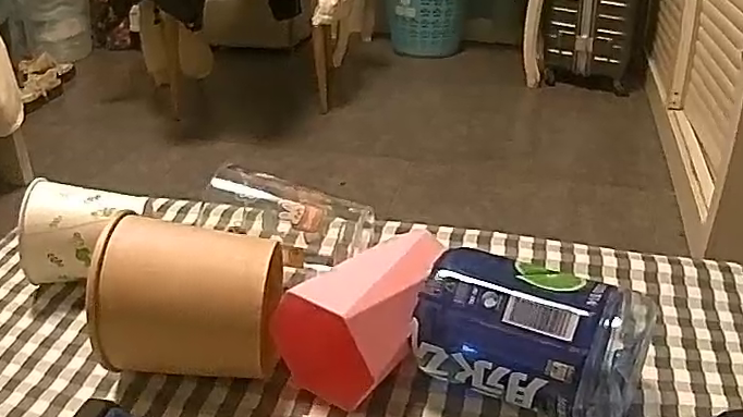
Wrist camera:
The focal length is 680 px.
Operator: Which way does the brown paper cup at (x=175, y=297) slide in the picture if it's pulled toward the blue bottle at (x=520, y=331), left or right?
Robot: Right
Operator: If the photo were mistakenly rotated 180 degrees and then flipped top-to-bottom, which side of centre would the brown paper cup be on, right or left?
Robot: Right
